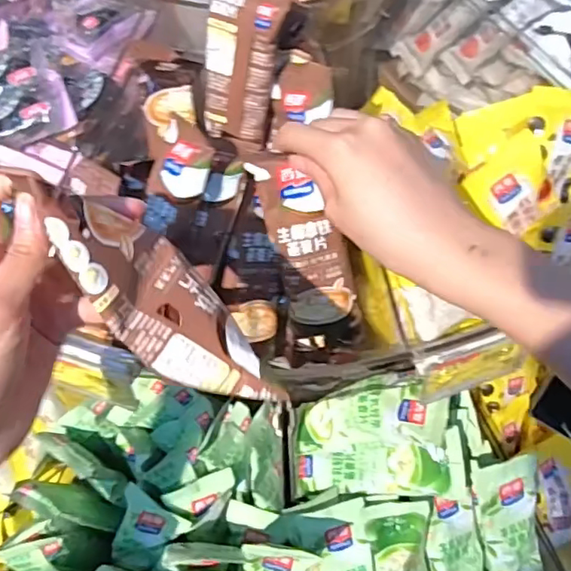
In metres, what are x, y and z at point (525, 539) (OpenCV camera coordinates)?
(0.203, 0.217, 0.487)

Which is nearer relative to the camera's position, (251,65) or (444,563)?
(251,65)

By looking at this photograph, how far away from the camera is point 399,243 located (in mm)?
284

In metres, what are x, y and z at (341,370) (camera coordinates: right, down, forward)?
(0.053, 0.082, 0.546)

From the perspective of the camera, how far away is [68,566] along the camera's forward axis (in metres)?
0.480

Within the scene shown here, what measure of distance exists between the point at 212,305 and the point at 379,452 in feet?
0.995

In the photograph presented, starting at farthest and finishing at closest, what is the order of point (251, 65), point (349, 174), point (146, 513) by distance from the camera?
1. point (146, 513)
2. point (251, 65)
3. point (349, 174)

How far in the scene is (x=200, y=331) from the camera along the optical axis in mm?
234

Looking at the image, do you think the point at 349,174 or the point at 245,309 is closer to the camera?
the point at 349,174

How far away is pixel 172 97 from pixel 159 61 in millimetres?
26

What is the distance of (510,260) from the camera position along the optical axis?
0.884 ft

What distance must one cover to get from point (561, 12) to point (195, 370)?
1.362 ft

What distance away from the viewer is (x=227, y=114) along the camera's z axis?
41.5 centimetres

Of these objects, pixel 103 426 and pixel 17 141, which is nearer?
pixel 17 141

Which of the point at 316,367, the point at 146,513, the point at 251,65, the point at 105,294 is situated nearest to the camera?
the point at 105,294

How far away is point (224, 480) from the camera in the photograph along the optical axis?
45.8 cm

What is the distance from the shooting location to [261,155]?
349mm

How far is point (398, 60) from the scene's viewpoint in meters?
0.528

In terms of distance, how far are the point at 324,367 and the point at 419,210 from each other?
28.5 cm

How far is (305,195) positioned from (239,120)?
9.7cm

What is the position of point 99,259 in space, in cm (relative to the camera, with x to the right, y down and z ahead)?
(-7.5, -1.0, 22.0)

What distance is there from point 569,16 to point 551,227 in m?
0.196

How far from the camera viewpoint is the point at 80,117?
1.378 feet
